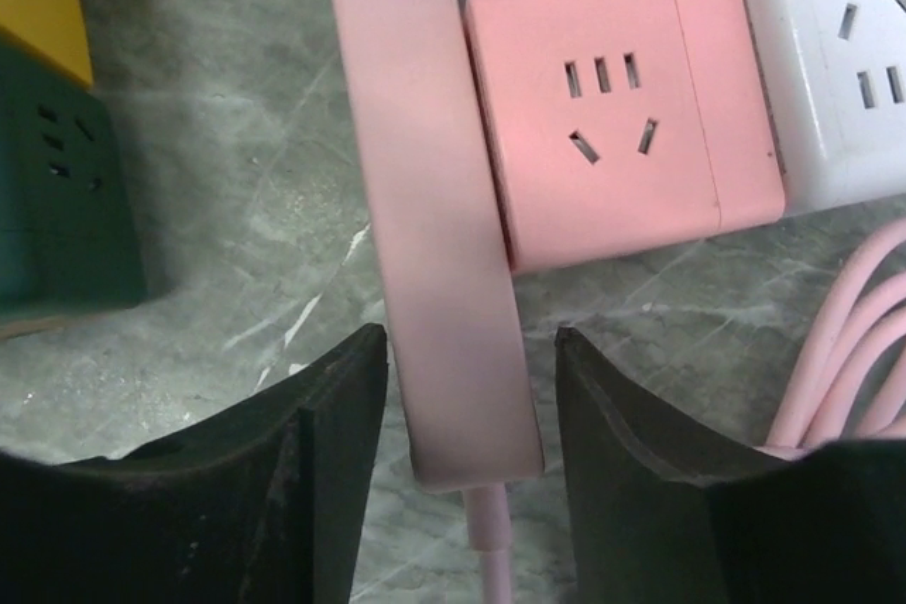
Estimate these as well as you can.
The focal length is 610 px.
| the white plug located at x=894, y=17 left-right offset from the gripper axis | 3 inches right |
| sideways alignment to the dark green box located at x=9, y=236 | 3 inches left |
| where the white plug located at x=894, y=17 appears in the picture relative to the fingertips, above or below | above |
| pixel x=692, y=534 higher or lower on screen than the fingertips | lower |
